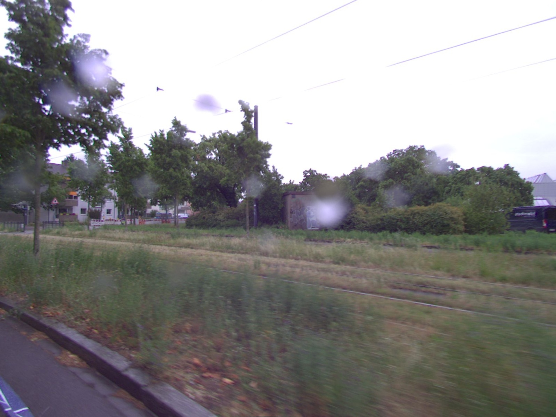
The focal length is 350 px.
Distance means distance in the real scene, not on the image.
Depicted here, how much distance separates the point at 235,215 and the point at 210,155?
7.63 meters

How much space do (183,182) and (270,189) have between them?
33.6ft

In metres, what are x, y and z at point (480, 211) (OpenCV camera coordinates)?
(12.83, 0.19, 22.40)

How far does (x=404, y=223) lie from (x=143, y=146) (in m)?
17.2

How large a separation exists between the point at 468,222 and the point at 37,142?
23104 millimetres

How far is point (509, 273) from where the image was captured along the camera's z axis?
8.97m

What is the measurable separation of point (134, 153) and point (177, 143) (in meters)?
5.08

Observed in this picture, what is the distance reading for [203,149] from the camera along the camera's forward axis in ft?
118

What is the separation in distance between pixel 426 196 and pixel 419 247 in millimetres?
17039

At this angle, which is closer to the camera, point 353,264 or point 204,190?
point 353,264

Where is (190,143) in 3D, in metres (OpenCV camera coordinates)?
(-5.59, -4.01, 21.94)

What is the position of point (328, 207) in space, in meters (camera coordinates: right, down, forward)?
(3.93, -0.06, 27.17)

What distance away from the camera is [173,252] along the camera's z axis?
15543 millimetres

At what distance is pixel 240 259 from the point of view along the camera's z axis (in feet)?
40.2

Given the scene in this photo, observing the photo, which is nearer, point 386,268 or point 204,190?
point 386,268

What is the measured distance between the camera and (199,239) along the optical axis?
64.4ft

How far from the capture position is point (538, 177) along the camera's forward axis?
3195 inches

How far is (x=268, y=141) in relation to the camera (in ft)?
61.3

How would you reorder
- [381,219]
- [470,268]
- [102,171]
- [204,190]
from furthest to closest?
[204,190]
[102,171]
[381,219]
[470,268]

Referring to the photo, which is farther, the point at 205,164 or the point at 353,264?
the point at 205,164

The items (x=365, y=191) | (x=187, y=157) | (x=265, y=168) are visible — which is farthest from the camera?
(x=365, y=191)

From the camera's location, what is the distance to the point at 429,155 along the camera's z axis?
7603cm

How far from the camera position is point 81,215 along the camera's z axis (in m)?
68.3
